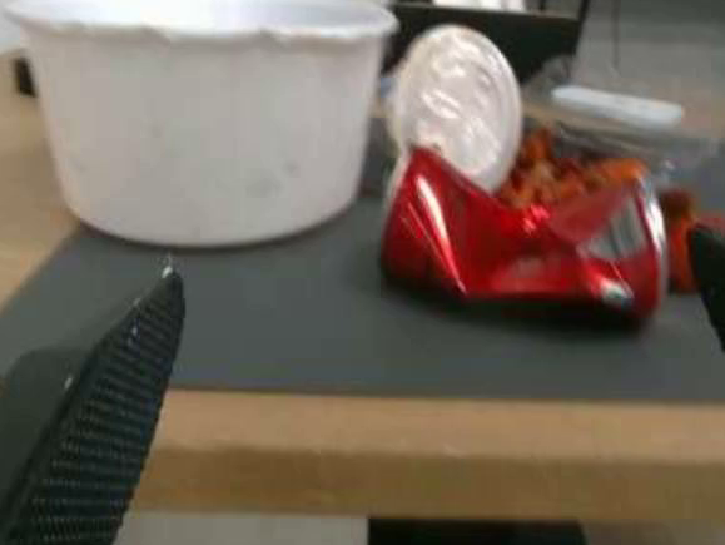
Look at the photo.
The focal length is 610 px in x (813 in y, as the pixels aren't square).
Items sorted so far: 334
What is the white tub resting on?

A dark grey mat

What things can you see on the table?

A white tub, a crushed red can, a shiny pale round object, some orange-red items and a grey mat

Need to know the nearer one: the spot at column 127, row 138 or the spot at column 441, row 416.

The spot at column 441, row 416

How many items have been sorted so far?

So far, 334 items have been sorted.

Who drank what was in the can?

I can't tell from the photo who drank it.

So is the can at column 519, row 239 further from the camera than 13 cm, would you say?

Yes

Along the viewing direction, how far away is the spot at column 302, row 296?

29.9 cm

